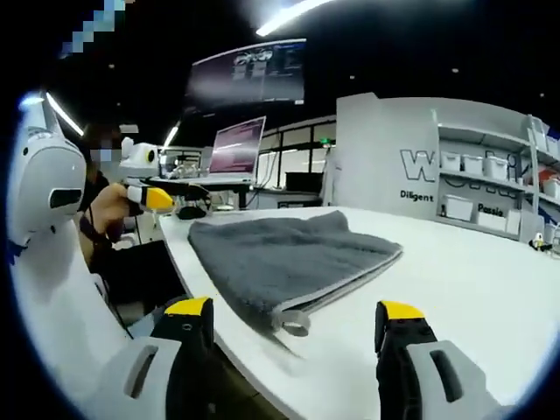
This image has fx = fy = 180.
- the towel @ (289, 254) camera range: 29.9 cm
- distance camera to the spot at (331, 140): 392.8 cm
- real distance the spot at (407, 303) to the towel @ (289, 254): 19.5 cm
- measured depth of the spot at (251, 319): 14.8 cm
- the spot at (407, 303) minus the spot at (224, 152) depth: -60.2 cm
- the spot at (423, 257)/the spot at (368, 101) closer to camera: The spot at (423, 257)
